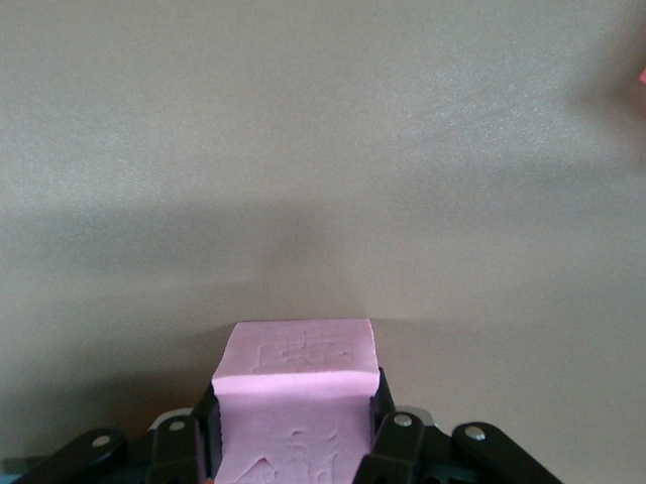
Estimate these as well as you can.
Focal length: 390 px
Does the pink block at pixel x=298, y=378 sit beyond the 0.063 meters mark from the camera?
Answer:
Yes.
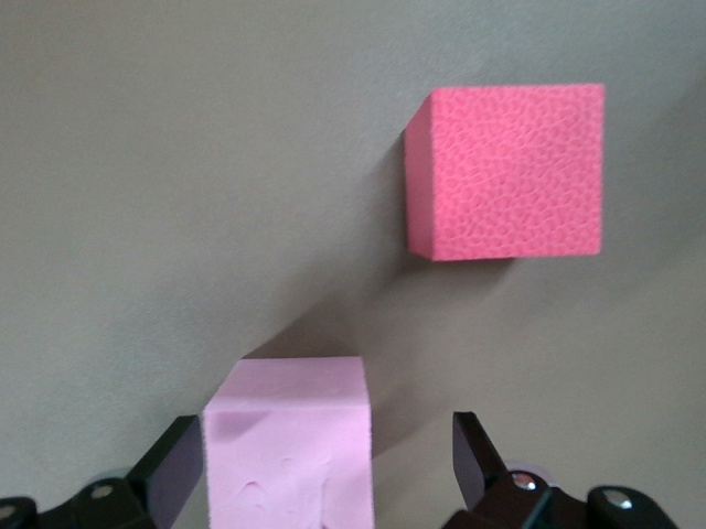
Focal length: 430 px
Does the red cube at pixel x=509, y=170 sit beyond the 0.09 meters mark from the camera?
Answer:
Yes.
